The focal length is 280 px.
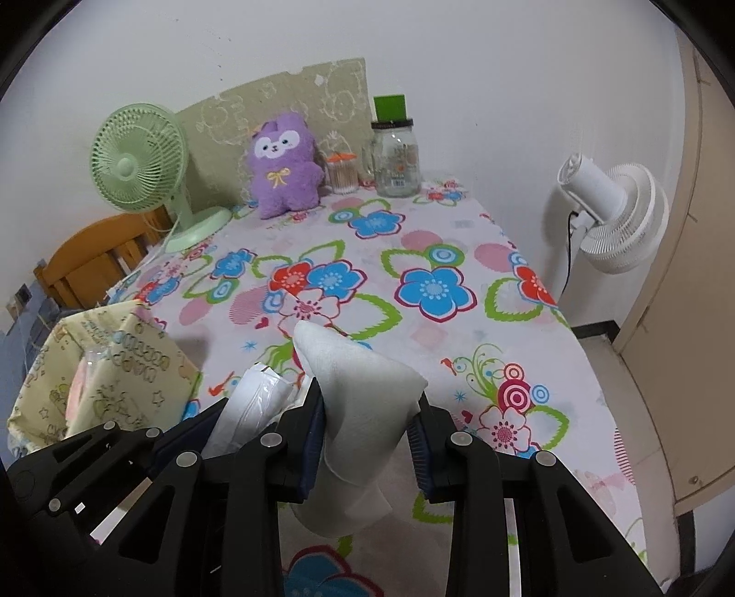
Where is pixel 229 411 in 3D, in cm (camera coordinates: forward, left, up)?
(11.6, 6.3, -4.5)

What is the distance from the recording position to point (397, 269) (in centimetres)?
32.0

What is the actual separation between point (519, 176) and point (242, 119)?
26.33 inches

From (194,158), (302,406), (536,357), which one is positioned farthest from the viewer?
(194,158)

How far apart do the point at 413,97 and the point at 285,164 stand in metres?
0.309

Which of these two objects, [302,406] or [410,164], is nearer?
[302,406]

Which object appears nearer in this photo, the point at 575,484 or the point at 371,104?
the point at 575,484

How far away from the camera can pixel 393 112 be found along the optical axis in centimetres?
38.0

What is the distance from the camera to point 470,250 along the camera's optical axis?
0.331 m

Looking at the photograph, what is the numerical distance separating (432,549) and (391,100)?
54.9 centimetres

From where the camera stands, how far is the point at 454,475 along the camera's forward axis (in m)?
0.068

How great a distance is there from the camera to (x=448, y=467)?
0.071 m

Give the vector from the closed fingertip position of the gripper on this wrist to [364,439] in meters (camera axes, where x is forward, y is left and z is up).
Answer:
(-0.030, 0.001, -0.010)

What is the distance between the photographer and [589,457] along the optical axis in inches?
5.34

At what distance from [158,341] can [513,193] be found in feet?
2.508

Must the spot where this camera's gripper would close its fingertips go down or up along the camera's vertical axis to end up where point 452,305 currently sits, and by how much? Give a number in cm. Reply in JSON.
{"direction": "up", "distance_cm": 4.5}

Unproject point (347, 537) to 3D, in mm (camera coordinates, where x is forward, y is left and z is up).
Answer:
(134, 11, -136)

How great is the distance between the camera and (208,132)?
480 millimetres

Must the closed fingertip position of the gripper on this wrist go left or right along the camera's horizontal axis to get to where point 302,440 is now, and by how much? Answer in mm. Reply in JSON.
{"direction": "left", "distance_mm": 21}

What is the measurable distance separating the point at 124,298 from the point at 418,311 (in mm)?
524

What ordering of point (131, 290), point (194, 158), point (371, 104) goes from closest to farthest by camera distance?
point (131, 290)
point (371, 104)
point (194, 158)

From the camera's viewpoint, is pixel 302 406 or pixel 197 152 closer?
pixel 302 406

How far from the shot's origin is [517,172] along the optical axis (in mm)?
564

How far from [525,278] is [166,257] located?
0.628 meters

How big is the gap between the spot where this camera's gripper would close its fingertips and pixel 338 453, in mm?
35

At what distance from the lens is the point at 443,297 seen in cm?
27.6

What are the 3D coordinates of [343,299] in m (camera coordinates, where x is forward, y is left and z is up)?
(0.293, 0.022, 0.016)
